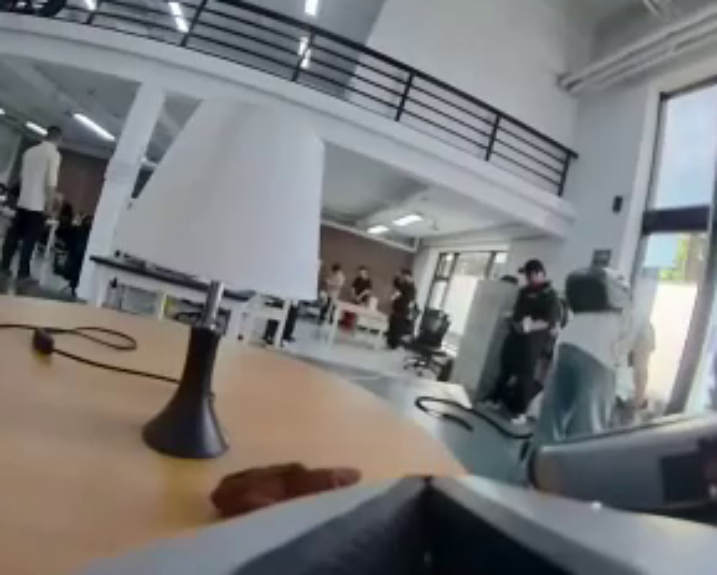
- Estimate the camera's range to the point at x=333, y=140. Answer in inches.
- about 142 in
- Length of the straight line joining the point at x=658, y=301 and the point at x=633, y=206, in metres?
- about 1.03 m
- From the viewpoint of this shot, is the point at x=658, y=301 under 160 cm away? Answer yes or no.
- no
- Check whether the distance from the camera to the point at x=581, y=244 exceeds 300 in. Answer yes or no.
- no
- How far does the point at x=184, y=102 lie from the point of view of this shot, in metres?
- about 3.59 m
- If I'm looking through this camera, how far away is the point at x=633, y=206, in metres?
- about 3.21 m
